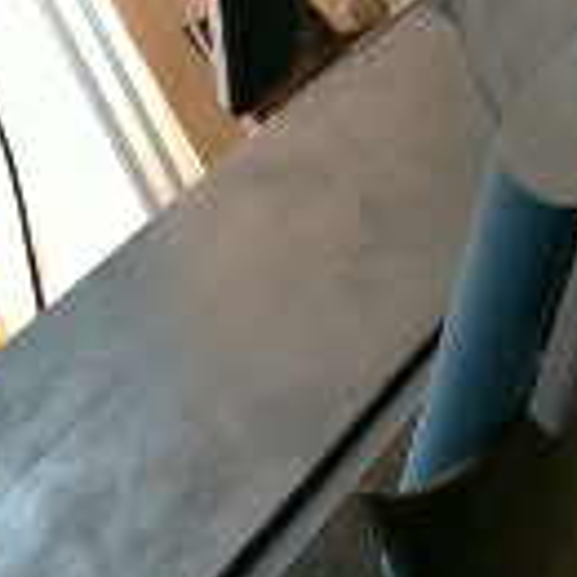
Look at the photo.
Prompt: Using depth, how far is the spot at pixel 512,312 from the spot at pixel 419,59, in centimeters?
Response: 48 cm

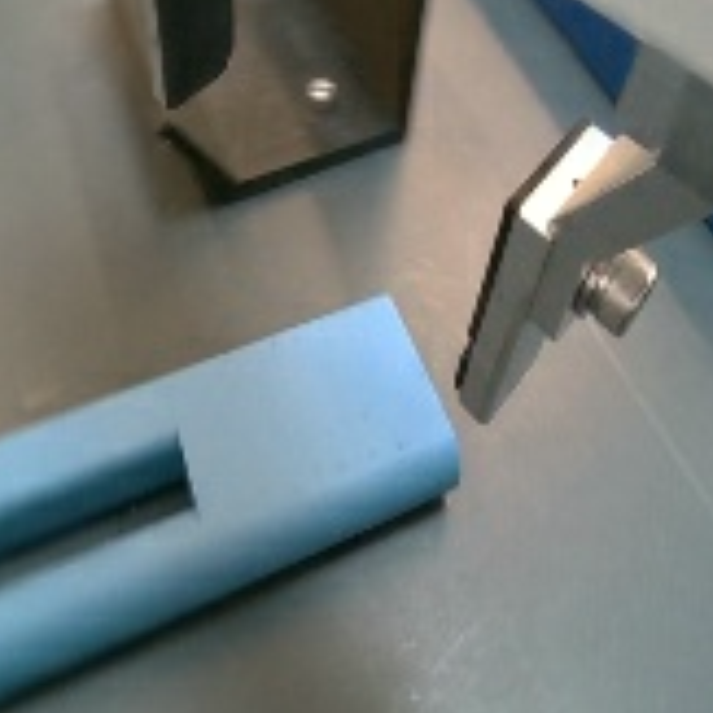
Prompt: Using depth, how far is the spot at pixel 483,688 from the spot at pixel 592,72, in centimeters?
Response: 23 cm

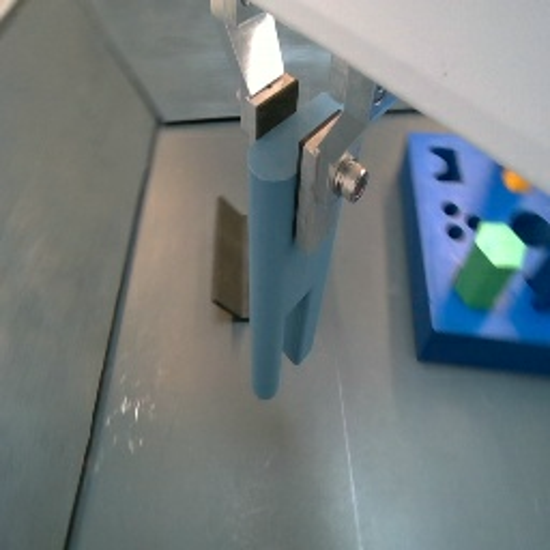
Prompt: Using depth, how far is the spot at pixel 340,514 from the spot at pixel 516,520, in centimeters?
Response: 15 cm

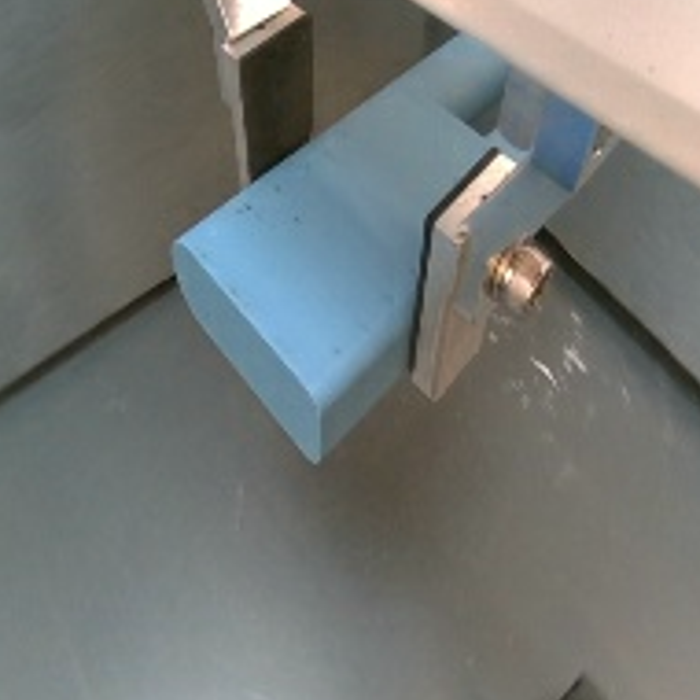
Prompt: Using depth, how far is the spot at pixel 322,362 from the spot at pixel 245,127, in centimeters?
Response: 5 cm

